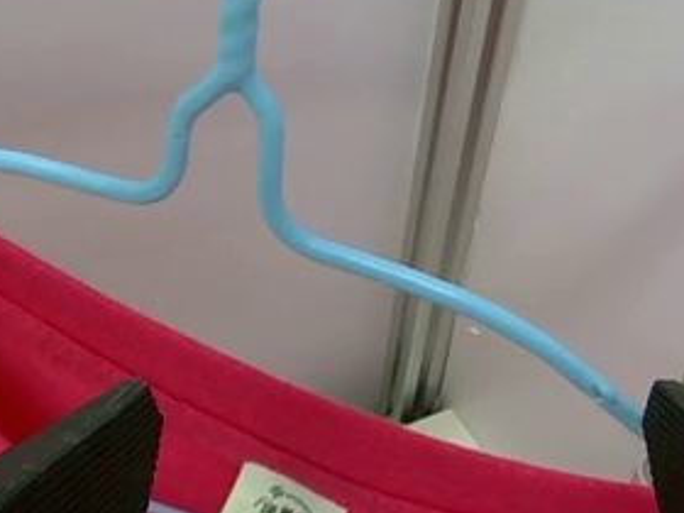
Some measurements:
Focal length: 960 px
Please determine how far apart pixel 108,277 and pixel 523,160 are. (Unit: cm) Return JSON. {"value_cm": 22.4}
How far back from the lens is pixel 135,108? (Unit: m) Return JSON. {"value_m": 0.439}
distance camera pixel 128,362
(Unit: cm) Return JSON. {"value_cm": 19.4}
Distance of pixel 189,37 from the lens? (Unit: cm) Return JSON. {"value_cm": 42.8}
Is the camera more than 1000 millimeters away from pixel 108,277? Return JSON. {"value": false}
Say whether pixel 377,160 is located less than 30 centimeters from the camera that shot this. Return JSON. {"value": false}
